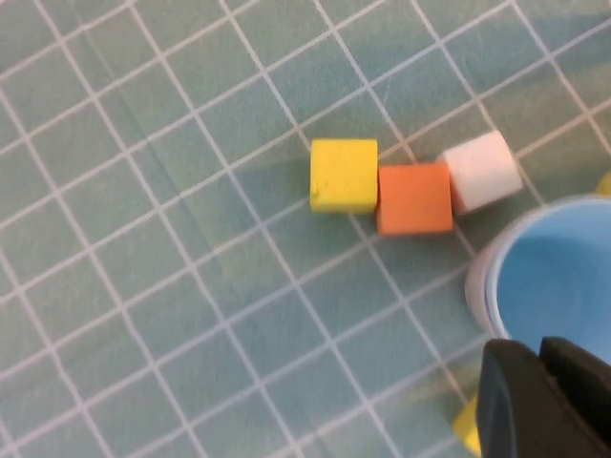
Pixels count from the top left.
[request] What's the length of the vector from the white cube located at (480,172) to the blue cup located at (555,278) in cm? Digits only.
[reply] 7.0
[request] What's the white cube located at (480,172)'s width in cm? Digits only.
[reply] 3.5
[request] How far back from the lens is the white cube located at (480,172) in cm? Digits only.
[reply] 30.9
